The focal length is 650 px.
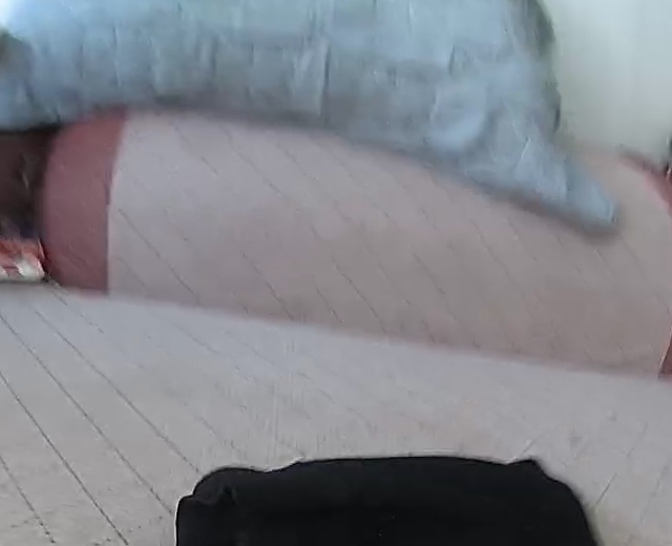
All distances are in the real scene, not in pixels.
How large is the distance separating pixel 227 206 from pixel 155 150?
9.5 cm

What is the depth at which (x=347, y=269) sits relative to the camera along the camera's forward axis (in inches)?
25.23

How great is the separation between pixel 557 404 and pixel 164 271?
396 mm

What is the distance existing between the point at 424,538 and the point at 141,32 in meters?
0.535

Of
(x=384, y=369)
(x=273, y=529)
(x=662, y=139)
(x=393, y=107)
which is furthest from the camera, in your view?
(x=662, y=139)

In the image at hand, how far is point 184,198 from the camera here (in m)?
0.627

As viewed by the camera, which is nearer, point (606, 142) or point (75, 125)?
point (75, 125)

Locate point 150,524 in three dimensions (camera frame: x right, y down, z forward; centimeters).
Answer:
(-9.5, 13.2, 31.2)

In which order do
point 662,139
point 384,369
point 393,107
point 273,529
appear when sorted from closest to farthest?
point 273,529 → point 384,369 → point 393,107 → point 662,139

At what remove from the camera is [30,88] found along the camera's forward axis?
61.1 cm

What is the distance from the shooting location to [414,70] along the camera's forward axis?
0.601 m

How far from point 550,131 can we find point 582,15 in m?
0.371

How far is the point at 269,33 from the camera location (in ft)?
1.958

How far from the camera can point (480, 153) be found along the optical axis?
617mm

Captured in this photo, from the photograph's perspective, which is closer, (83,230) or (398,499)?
(398,499)

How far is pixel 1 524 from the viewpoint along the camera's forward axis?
0.282 metres

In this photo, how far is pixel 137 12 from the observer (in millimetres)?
596

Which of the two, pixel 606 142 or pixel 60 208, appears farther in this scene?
pixel 606 142

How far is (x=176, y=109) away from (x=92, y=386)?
333 millimetres

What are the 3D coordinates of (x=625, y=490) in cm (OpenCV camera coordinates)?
(22.3, 14.4, 42.8)

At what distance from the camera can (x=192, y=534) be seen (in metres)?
0.249

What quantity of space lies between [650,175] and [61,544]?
0.773 m

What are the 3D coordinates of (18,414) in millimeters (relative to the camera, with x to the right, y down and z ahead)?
(-207, 90, 380)
